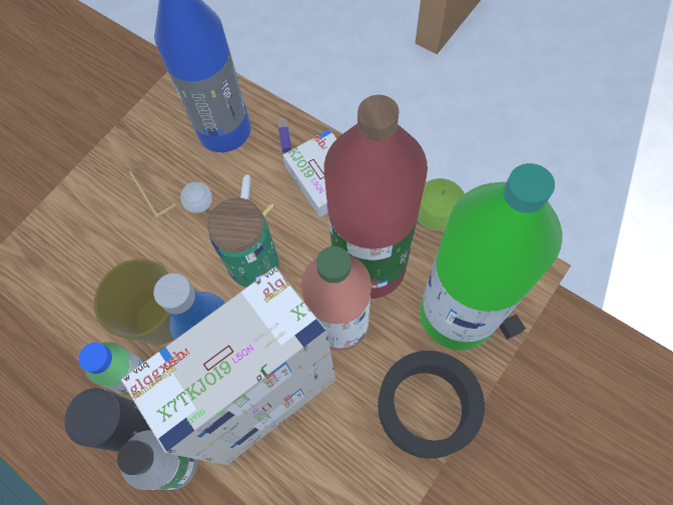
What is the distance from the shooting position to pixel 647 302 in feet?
5.24

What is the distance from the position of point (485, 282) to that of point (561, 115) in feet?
5.05

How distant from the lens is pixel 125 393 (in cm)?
65.0

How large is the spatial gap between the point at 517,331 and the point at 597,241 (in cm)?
114.0

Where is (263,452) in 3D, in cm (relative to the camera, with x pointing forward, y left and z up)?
(63.5, 8.0, -22.0)

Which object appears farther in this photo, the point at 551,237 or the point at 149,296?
the point at 149,296

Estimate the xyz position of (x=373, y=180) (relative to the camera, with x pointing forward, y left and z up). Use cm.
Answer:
(46.3, -2.9, 5.7)

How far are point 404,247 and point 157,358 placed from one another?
0.864 ft

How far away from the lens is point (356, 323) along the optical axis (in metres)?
0.58

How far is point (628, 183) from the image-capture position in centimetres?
173.0

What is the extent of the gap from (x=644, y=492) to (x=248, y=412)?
0.42 m

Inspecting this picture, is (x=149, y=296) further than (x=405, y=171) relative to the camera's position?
Yes

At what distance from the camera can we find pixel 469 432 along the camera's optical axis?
592 millimetres

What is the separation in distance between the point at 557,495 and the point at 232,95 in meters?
0.57

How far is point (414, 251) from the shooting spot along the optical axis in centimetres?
71.9

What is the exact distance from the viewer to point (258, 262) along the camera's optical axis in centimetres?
63.9

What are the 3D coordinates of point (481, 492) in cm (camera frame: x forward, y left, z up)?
(61.6, -15.0, -25.0)

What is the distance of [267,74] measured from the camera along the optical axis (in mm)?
1930

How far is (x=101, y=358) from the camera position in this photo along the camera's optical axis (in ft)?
1.88

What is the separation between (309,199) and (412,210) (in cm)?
24.9
